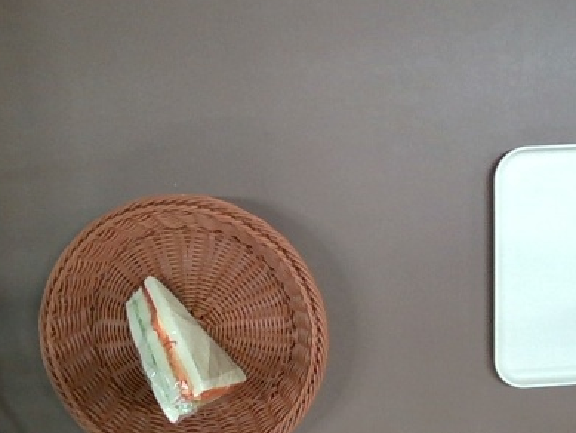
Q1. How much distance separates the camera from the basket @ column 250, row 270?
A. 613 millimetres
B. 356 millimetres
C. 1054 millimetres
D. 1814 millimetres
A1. A. 613 millimetres

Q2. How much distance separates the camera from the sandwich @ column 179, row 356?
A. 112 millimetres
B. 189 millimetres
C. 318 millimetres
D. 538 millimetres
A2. D. 538 millimetres

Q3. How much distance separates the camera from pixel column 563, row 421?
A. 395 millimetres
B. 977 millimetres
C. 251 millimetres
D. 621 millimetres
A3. D. 621 millimetres

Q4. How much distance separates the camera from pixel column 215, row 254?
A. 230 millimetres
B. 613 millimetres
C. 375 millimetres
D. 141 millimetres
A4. B. 613 millimetres

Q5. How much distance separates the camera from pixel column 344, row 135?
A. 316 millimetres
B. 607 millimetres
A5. B. 607 millimetres

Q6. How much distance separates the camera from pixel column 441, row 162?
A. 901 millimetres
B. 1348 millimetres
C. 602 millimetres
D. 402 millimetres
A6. C. 602 millimetres

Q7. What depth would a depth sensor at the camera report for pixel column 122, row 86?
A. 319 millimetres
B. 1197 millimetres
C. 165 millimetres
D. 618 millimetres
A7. D. 618 millimetres

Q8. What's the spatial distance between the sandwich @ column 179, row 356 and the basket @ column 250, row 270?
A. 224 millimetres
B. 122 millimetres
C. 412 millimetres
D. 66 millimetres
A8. B. 122 millimetres

